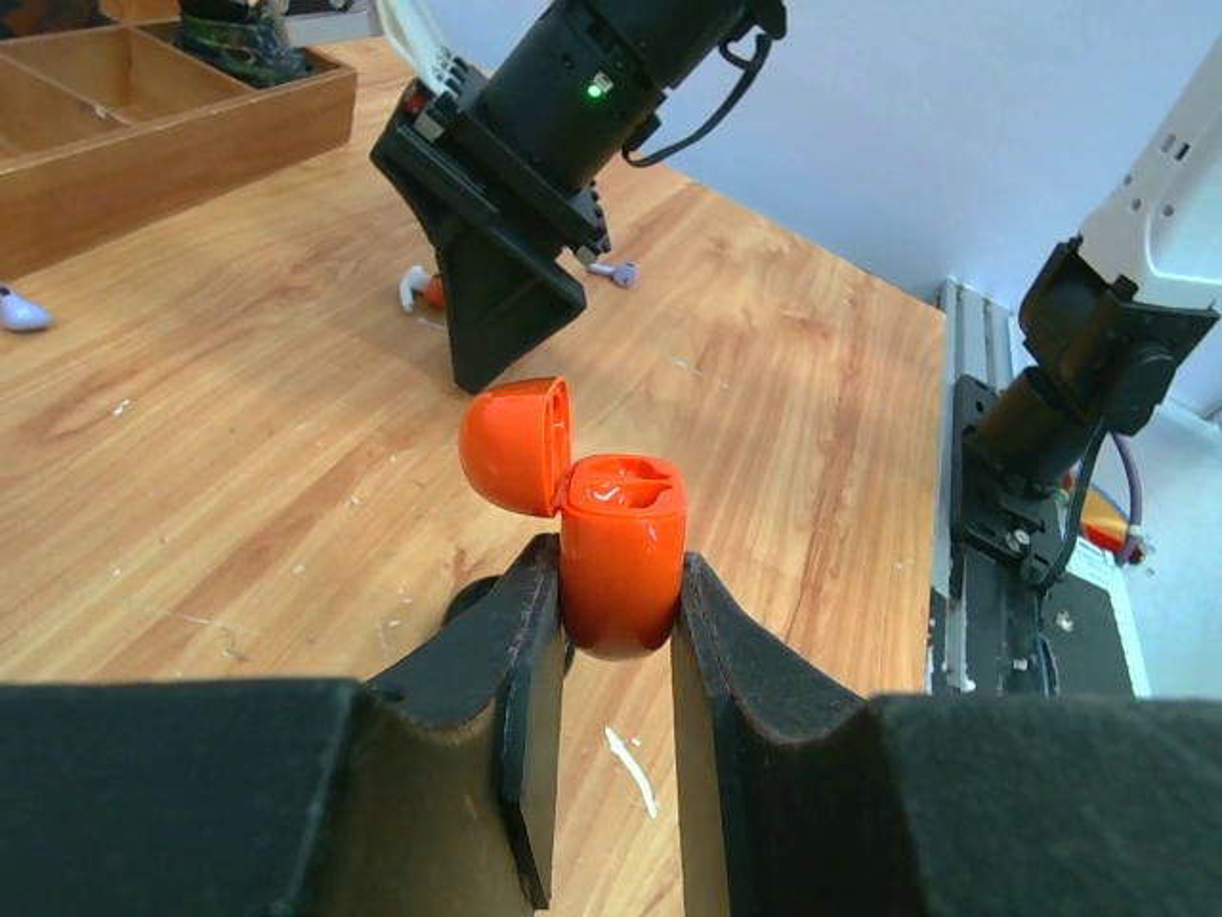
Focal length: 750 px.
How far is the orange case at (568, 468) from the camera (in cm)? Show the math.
Actual size ≈ 4.7 cm
Opposite edges: (513, 382), (671, 628)
Size in the image = √((671 − 513)² + (628 − 382)²) = 292 px
Depth = focal length × actual size ÷ size in the image = 750 × 4.7 ÷ 292 = 12.1 cm
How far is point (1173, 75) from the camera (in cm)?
59.9
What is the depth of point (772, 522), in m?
0.38
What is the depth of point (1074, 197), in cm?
67.0
